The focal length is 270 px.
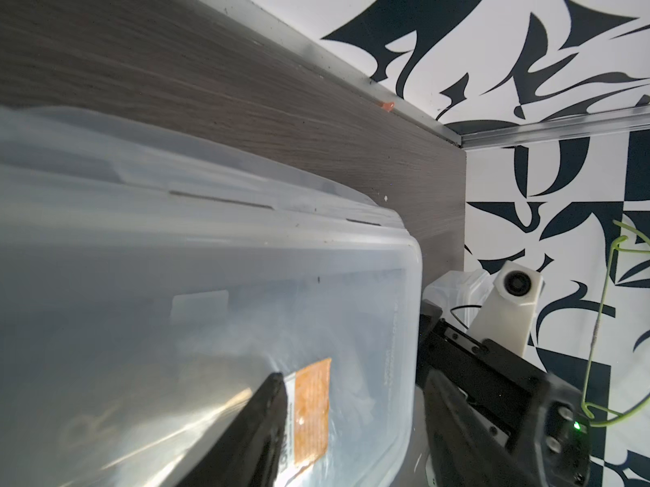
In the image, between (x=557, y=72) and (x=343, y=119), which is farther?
(x=557, y=72)

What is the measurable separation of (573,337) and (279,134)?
2.449 feet

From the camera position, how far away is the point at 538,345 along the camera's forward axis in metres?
0.615

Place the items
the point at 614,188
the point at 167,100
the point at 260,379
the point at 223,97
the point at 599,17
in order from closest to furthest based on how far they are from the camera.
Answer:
1. the point at 167,100
2. the point at 223,97
3. the point at 260,379
4. the point at 599,17
5. the point at 614,188

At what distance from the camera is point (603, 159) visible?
50.6cm

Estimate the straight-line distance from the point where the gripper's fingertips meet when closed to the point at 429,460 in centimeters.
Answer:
56.6

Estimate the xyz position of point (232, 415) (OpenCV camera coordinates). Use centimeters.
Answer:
(-6.2, 11.1, 19.7)

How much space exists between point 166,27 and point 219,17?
0.122 ft

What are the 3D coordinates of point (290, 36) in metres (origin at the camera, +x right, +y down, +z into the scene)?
(-0.027, -0.156, 0.217)

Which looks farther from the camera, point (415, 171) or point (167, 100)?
point (415, 171)

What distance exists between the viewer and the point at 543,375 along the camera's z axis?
0.608ft

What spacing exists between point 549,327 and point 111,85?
0.820 m

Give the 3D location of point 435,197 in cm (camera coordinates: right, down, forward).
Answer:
(20.1, -7.8, 47.4)

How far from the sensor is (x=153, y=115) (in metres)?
0.152

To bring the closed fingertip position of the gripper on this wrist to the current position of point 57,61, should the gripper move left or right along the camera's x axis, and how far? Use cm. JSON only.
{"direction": "left", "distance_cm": 12.3}

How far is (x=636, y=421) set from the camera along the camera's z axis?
52.0 centimetres

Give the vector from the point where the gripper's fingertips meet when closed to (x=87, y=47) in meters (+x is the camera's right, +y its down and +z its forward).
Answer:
(-0.117, -0.131, 0.035)

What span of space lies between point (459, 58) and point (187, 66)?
0.310 meters

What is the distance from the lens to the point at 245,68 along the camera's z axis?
7.47 inches

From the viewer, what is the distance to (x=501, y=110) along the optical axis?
0.474 m

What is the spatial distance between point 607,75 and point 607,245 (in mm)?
340

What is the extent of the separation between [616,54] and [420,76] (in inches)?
9.39

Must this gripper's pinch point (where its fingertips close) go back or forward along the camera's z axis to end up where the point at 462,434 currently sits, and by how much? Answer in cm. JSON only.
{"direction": "back", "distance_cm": 3.1}

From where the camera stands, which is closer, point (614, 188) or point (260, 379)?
point (260, 379)

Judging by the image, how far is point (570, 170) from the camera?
0.541m

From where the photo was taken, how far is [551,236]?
0.576m

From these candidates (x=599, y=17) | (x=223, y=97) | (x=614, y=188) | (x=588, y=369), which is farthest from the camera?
(x=588, y=369)
